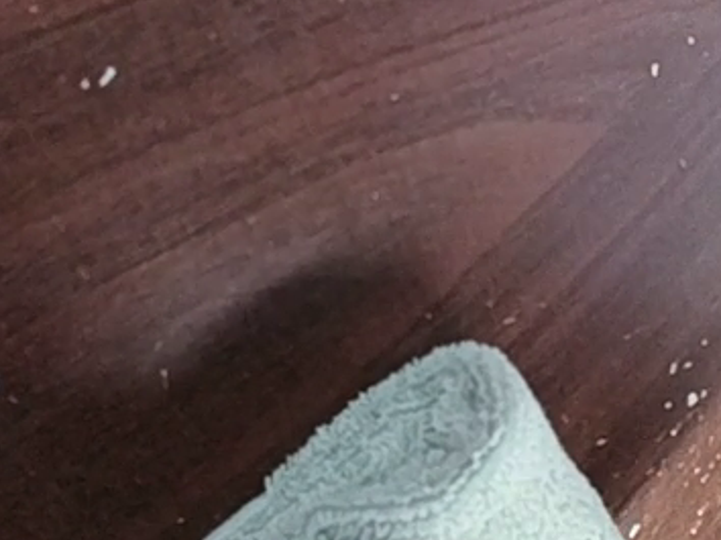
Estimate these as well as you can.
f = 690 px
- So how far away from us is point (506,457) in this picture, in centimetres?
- around 9.1cm
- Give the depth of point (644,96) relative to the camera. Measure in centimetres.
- around 15.4cm
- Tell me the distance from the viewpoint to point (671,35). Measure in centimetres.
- around 16.0cm
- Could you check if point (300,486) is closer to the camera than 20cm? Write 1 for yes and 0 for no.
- 1
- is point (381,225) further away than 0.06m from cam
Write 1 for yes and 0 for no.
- 1
